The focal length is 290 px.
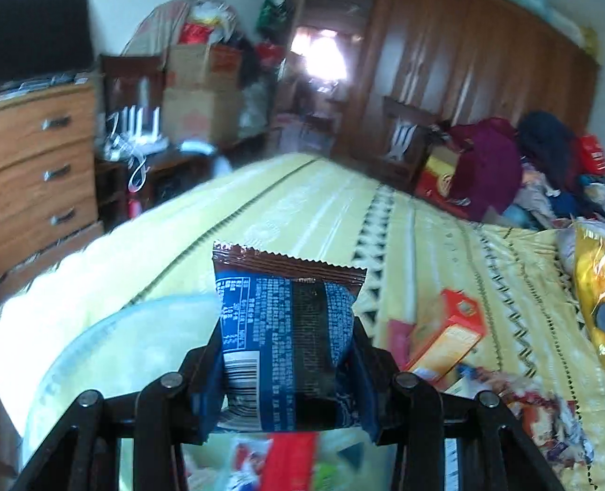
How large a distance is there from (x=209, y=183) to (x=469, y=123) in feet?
6.045

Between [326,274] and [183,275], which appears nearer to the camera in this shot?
[326,274]

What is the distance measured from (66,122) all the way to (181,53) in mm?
871

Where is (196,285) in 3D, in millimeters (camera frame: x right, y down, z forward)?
(-176, 66, 455)

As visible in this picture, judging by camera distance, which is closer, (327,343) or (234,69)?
(327,343)

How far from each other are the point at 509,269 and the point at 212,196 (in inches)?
43.33

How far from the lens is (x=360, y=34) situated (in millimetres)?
1744

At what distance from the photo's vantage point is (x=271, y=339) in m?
0.088

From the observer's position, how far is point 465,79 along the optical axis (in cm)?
154.1

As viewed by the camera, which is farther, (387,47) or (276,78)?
(276,78)

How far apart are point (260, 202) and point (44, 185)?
751 mm

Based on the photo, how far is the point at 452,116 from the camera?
169.5cm

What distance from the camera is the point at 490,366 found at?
488 mm

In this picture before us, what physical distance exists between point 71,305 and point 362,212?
828mm

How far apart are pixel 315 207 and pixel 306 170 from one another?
1.068 ft

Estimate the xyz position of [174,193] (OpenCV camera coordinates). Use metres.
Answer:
(-0.634, -0.263, 1.322)

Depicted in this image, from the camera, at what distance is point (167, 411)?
5.9 cm

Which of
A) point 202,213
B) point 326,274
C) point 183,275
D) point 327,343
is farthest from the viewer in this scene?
point 202,213

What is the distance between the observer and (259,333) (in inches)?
3.49

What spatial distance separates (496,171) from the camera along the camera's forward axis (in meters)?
1.367

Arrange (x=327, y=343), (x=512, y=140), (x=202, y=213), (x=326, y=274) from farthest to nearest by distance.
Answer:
(x=512, y=140) → (x=202, y=213) → (x=326, y=274) → (x=327, y=343)

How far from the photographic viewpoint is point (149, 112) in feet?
4.098

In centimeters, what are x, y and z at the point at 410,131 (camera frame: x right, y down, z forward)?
(75.6, -79.4, 178.9)
